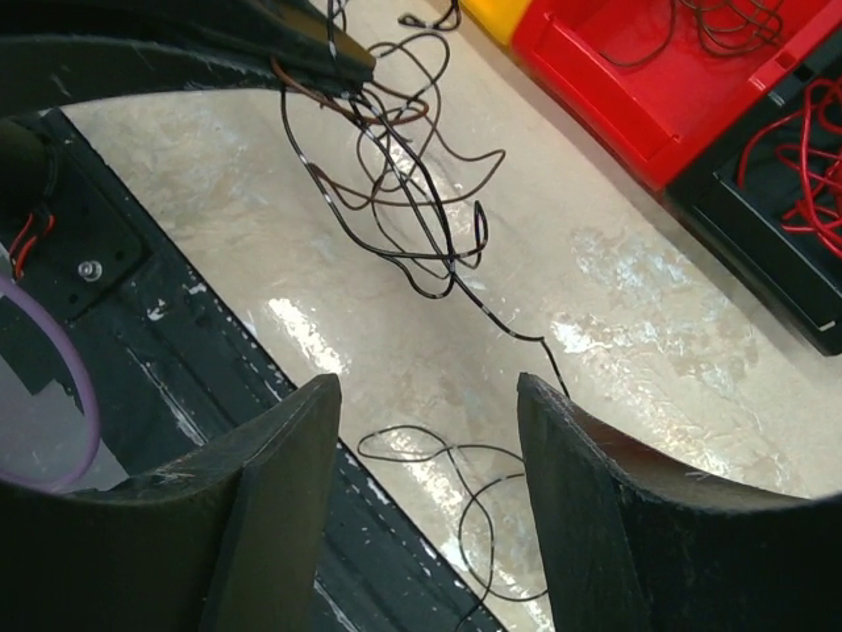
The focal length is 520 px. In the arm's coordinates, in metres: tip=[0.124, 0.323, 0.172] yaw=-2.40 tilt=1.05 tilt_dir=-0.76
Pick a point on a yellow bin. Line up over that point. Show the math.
Yellow bin: pixel (501, 20)
Spot straight below the gripper: (461, 400)
Offset right in the image ≈ 0.029 m
Offset up in the image ≈ 0.211 m
Image right, in the arm's axes = (cos(yaw), sin(yaw)) = (cos(-2.40), sin(-2.40)) = (-0.737, -0.675)
Image up, in the arm's axes = (-sin(yaw), cos(yaw)) = (0.675, -0.737)
Move = offset right × image right + offset up × image up = 0.029 × (-0.737, -0.675) + 0.211 × (0.675, -0.737) = (0.121, -0.175) m
New position = tip + move = (0.124, 0.323) + (0.121, -0.175) = (0.245, 0.148) m
Distance to move = √(0.121² + (-0.175)²) = 0.213 m
Lined up before moving (within 0.02 m)? 0.213 ≥ 0.02, so no
